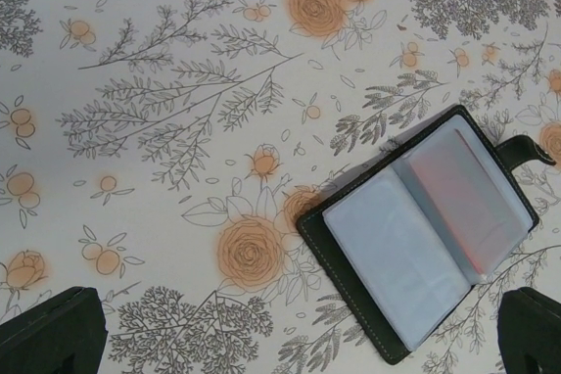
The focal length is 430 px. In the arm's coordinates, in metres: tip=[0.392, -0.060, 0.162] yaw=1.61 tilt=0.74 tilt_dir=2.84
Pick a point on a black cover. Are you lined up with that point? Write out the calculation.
Black cover: at (519, 150)
Spot straight below the gripper: (224, 287)
Offset right in the image ≈ 0.208 m
Offset up in the image ≈ 0.092 m
Image right, in the arm's axes = (cos(yaw), sin(yaw)) = (cos(1.61), sin(1.61)) = (-0.039, 0.999)
Image up, in the arm's axes = (-sin(yaw), cos(yaw)) = (-0.999, -0.039)
Move = offset right * image right + offset up * image up = 0.208 * (-0.039, 0.999) + 0.092 * (-0.999, -0.039) = (-0.100, 0.204) m
New position = tip + move = (0.392, -0.060) + (-0.100, 0.204) = (0.292, 0.144) m
Length of the move = sqrt((-0.100)^2 + 0.204^2) = 0.227 m
Lined up (within 0.02 m)? 0.227 >= 0.02, so no
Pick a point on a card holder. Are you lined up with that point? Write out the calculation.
Card holder: at (395, 225)
Spot straight below the gripper: (224, 287)
Offset right in the image ≈ 0.103 m
Offset up in the image ≈ 0.036 m
Image right, in the arm's axes = (cos(yaw), sin(yaw)) = (cos(1.61), sin(1.61)) = (-0.039, 0.999)
Image up, in the arm's axes = (-sin(yaw), cos(yaw)) = (-0.999, -0.039)
Move = offset right * image right + offset up * image up = 0.103 * (-0.039, 0.999) + 0.036 * (-0.999, -0.039) = (-0.040, 0.101) m
New position = tip + move = (0.392, -0.060) + (-0.040, 0.101) = (0.352, 0.041) m
Length of the move = sqrt((-0.040)^2 + 0.101^2) = 0.109 m
Lined up (within 0.02 m)? 0.109 >= 0.02, so no
